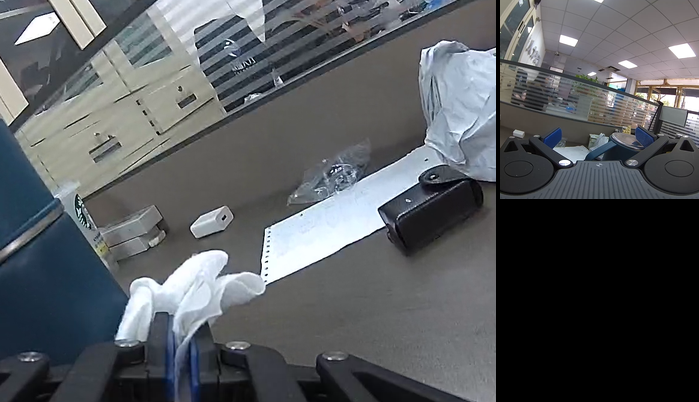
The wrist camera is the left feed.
<question>What's the depth to the white cloth at (192, 290)?</question>
<answer>Approximately 12.6cm.</answer>
<question>Is the camera closer to the bench at (441, 327) than to the spot at (215, 301)? Yes or no?</question>
<answer>No.</answer>
<question>How far from the bench at (441, 327) is the white cloth at (192, 290)?</question>
<answer>Approximately 17.7cm.</answer>
<question>Let me know the depth of the spot at (411, 49).</question>
<answer>Approximately 47.0cm.</answer>
